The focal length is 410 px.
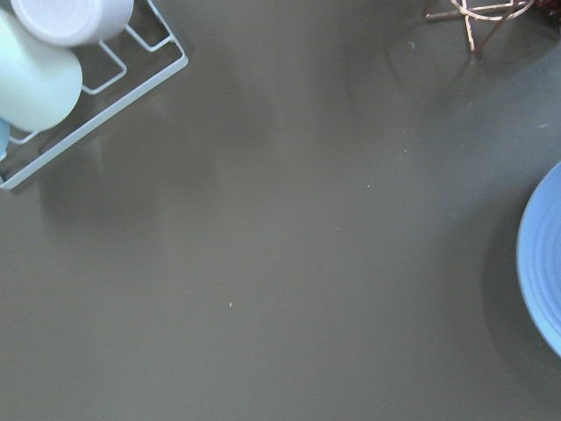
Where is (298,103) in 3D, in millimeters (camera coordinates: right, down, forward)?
(18, -109, 408)

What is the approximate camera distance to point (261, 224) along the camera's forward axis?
0.397 m

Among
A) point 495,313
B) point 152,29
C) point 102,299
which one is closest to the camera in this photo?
point 495,313

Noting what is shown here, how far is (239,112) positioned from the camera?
0.411 m

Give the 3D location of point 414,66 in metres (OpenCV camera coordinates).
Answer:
(0.132, -0.145, 0.404)

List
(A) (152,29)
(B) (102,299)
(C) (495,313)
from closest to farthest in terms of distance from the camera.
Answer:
(C) (495,313)
(B) (102,299)
(A) (152,29)

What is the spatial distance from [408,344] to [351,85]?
0.833ft

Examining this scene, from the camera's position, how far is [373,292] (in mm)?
382

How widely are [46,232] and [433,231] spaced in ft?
1.250

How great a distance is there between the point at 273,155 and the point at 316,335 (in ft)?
0.582

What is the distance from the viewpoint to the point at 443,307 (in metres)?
0.376

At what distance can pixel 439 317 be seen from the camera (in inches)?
14.76

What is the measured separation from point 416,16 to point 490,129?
0.444ft

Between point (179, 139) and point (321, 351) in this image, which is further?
point (179, 139)

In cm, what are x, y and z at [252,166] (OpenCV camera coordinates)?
(-2.8, -4.6, 40.4)

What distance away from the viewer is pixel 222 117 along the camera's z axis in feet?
1.352

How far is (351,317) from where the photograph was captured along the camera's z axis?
0.380 m

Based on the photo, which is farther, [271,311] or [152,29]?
[152,29]

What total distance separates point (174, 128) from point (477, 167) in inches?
11.77

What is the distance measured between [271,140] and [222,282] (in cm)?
14.7

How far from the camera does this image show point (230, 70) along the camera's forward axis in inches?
16.42

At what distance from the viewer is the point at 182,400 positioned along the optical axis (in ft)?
1.255

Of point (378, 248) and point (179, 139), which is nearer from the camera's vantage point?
point (378, 248)
